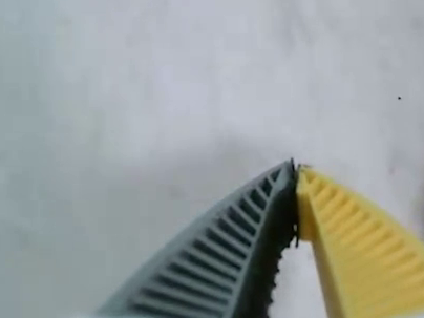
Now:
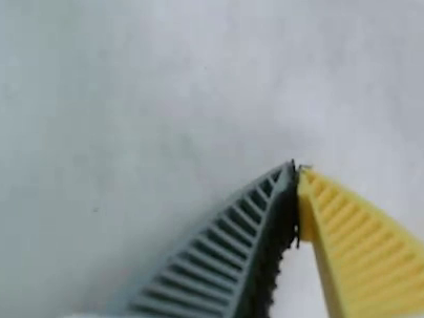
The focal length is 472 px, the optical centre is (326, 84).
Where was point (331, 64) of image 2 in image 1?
[148, 103]
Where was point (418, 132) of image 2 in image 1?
[247, 139]
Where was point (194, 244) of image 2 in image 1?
on the gripper
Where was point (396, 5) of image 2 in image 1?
[196, 28]
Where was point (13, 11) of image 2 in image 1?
out of view
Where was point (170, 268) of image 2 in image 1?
on the gripper
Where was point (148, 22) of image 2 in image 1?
out of view
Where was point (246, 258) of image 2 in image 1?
on the gripper
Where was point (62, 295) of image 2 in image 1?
out of view
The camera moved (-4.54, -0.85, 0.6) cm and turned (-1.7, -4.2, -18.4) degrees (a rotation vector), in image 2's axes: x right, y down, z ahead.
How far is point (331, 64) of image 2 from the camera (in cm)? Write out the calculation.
In image 1: (148, 103)
Lens distortion: small
Corrected for the turn = (148, 103) rotated by (1.7, 4.2, 18.4) degrees = (191, 39)
Shift in x = 191 - 331 = -140 px
Pixels from centre = 191 - 326 = -135 px
Depth = (focal length * move right - pixels from centre * move ahead) / shift = (472 * (-4.54) - (-135) * 0.6) / (-140) = (-2142.88 - (-81)) / (-140) = -2061.88 / (-140) = 14.7 cm
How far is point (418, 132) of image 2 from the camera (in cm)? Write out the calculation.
In image 1: (247, 139)
Lens distortion: small
Corrected for the turn = (247, 139) rotated by (1.7, 4.2, 18.4) degrees = (271, 103)
Shift in x = 271 - 418 = -147 px
Pixels from centre = 271 - 326 = -55 px
Depth = (focal length * move right - pixels from centre * move ahead) / shift = (472 * (-4.54) - (-55) * 0.6) / (-147) = (-2142.88 - (-33)) / (-147) = -2109.88 / (-147) = 14.4 cm
